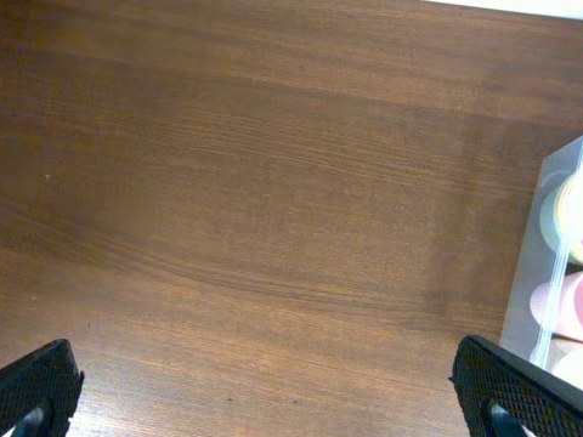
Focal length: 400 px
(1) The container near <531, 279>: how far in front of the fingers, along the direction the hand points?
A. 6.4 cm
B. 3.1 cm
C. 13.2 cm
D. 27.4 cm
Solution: D
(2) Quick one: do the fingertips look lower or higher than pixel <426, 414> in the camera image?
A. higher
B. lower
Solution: A
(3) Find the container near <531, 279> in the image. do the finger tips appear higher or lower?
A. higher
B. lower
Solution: B
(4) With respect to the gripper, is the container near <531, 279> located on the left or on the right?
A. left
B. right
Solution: B
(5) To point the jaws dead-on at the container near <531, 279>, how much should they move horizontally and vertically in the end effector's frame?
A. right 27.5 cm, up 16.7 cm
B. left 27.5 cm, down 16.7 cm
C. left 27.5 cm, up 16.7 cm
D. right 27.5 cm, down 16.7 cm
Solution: D
